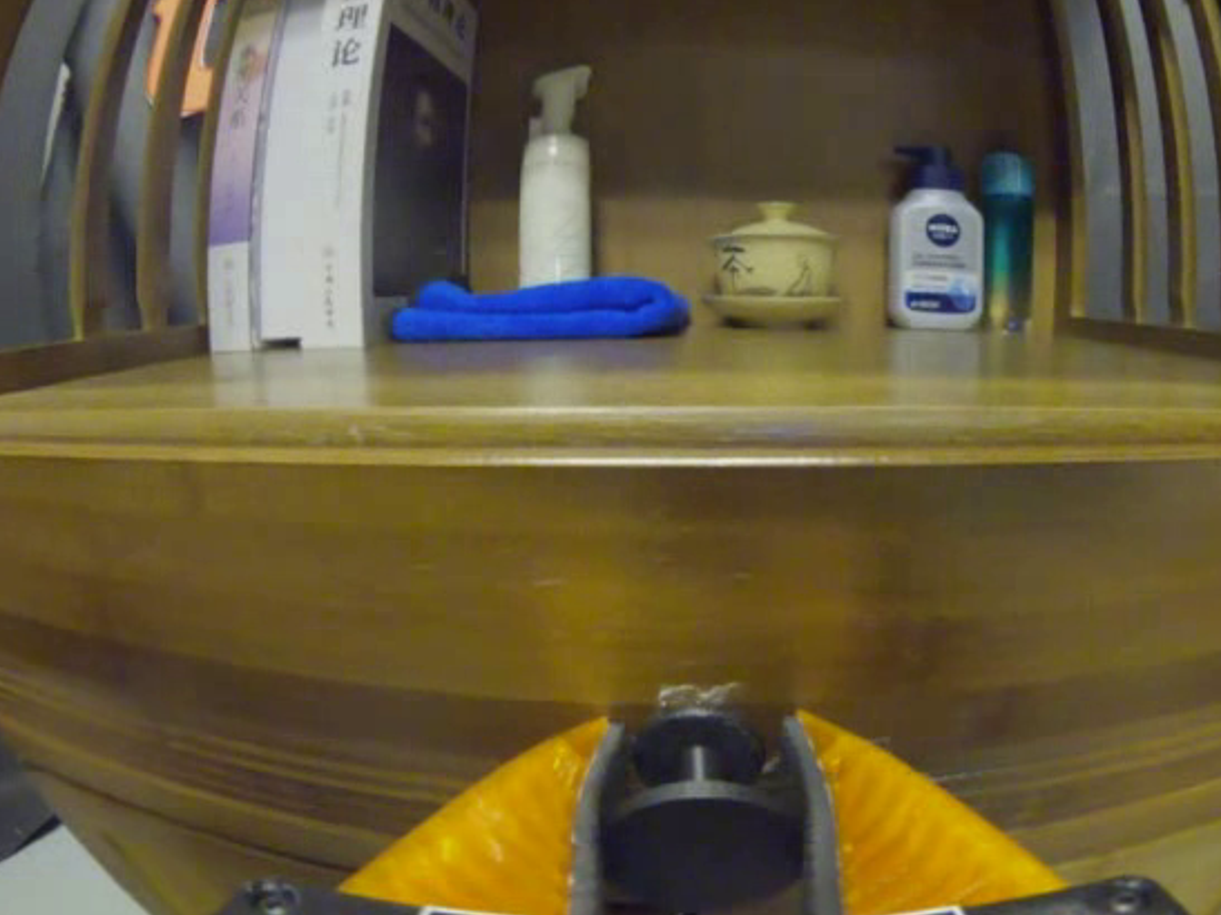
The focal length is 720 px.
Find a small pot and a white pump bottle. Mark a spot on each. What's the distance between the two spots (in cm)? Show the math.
Small pot: at (771, 257), depth ≈ 45.3 cm
White pump bottle: at (552, 168), depth ≈ 44.9 cm
Offset in the image plane ≈ 16.6 cm
Depth offset = 45.3 − 44.9 = 0.4 cm
Total distance = √(offset in the image plane² + depth offset²) = √(16.6² + 0.4²) = 16.6 cm
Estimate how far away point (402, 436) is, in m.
0.132
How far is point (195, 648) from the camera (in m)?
0.138
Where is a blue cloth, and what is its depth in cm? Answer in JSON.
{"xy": [601, 306], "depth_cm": 38.6}
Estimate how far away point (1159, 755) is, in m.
0.152
